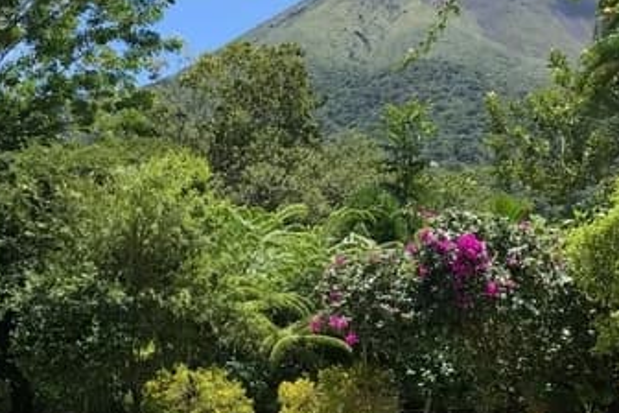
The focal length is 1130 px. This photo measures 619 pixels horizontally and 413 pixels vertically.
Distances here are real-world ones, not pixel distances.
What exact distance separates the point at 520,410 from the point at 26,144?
11.7 meters

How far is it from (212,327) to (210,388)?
3.80 feet

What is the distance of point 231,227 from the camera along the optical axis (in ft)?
58.9

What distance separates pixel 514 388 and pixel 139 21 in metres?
16.5

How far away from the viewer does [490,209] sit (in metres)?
21.1

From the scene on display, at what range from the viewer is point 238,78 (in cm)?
3799

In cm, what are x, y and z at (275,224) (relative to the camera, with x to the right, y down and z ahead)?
(-71, 37, 2340)

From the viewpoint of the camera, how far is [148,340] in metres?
16.6

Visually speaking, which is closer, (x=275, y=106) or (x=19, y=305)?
(x=19, y=305)

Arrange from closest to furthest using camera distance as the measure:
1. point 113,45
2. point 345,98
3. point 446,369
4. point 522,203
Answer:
1. point 446,369
2. point 522,203
3. point 113,45
4. point 345,98

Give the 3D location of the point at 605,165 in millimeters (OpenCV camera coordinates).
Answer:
(6512, -891, 25620)

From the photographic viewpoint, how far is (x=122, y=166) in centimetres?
1777

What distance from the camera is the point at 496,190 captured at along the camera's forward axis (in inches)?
1412

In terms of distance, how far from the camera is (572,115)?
28.8m

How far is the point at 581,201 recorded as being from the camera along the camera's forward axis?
29943mm

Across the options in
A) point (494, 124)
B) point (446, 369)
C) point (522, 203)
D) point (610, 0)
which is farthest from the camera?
point (494, 124)

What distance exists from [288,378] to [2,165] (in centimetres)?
654

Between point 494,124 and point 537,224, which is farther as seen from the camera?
point 494,124

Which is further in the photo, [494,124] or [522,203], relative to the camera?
[494,124]

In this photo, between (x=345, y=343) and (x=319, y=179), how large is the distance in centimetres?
2016

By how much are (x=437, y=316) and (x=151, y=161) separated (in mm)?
6119

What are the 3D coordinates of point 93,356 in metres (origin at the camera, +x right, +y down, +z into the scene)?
(-3.18, 2.20, 16.38)

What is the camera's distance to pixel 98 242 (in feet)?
54.9
